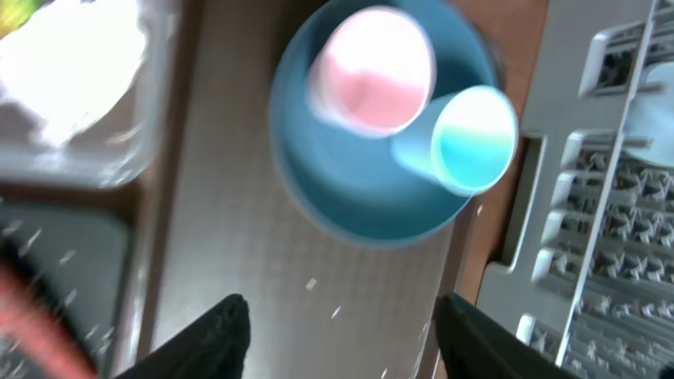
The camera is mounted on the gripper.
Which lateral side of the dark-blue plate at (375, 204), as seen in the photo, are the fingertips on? left
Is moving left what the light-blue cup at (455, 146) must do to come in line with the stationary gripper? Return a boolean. true
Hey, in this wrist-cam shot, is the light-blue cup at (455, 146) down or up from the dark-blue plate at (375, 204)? up
